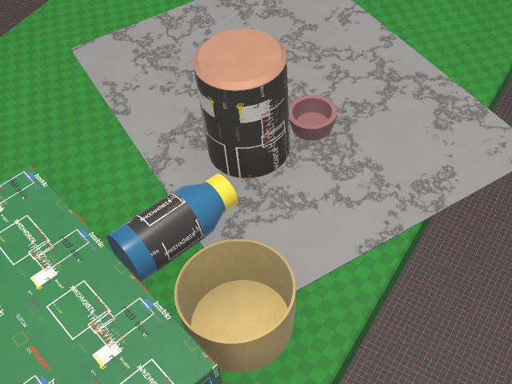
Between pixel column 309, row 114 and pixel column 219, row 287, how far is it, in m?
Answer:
~0.202 m
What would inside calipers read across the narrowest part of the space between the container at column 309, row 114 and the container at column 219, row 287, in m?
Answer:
~0.152 m
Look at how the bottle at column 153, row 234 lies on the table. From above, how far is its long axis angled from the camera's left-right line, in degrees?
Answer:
~41 degrees
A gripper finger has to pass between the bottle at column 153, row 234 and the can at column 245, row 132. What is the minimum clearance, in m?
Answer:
~0.022 m
